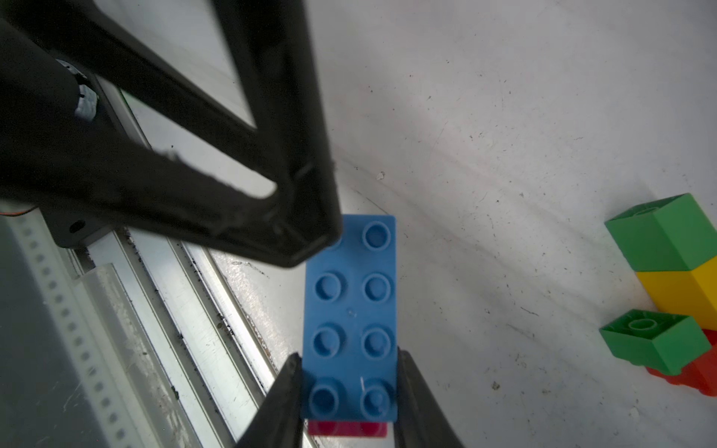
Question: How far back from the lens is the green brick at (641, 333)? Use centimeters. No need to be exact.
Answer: 16 cm.

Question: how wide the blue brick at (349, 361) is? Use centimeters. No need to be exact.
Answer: 3 cm.

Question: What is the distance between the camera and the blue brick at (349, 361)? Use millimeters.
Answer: 83 mm.

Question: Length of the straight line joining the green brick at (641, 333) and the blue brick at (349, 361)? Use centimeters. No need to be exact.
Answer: 21 cm.

